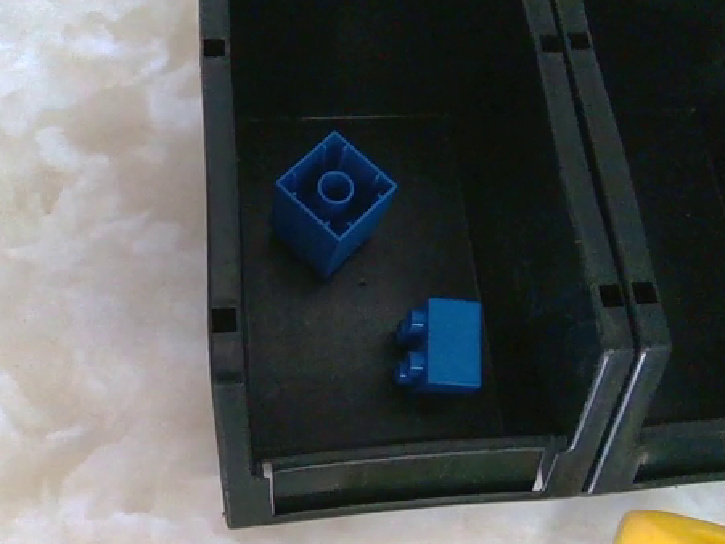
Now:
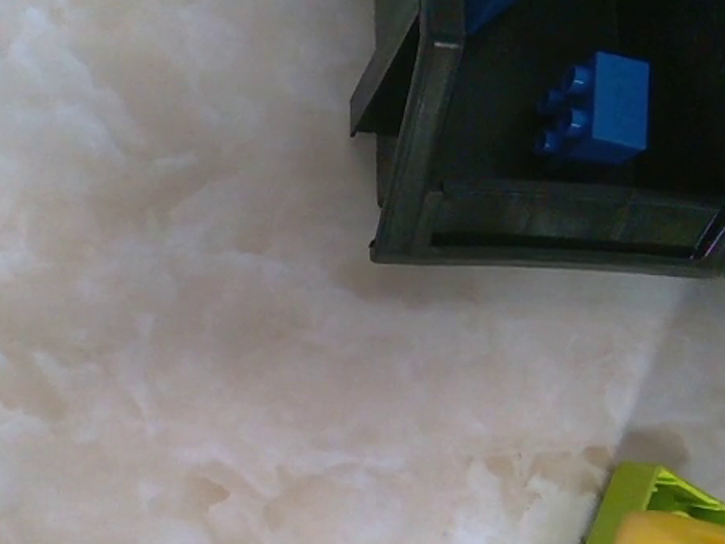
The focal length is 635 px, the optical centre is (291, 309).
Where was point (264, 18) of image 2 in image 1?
[141, 286]
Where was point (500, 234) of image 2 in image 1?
[344, 492]
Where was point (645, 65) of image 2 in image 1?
[476, 304]
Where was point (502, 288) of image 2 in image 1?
[377, 515]
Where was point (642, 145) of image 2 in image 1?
[476, 384]
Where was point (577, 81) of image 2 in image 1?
[415, 324]
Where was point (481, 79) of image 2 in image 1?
[344, 314]
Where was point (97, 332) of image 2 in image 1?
out of view
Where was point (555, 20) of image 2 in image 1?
[412, 244]
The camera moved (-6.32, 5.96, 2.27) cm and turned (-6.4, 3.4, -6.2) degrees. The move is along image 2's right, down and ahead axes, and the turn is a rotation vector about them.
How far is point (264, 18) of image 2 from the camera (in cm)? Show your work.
Same point in image 1: (141, 286)
Lens distortion: small
Without the rotation = (141, 286) rotated by (6.4, -3.4, 6.2) degrees = (106, 195)
Disparity in y = 195 - 18 = 177 px
Pixels from centre = 195 - 309 = -114 px
Depth = (focal length × move down - pixels from centre × move ahead) / disparity = (635 × 5.96 - (-114) × 2.27) / 177 = (3784.6 - (-258.78)) / 177 = 4043.38 / 177 = 22.8 cm
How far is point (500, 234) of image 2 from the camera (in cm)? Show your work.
Same point in image 1: (344, 492)
Lens distortion: small
Without the rotation = (344, 492) rotated by (6.4, -3.4, 6.2) degrees = (290, 420)
Disparity in x = 290 - 500 = -210 px
Pixels from centre = 290 - 291 = -1 px
Depth = (focal length × move right - pixels from centre × move ahead) / disparity = (635 × (-6.32) - (-1) × 2.27) / (-210) = (-4013.2 - (-2.27)) / (-210) = -4010.93 / (-210) = 19.1 cm
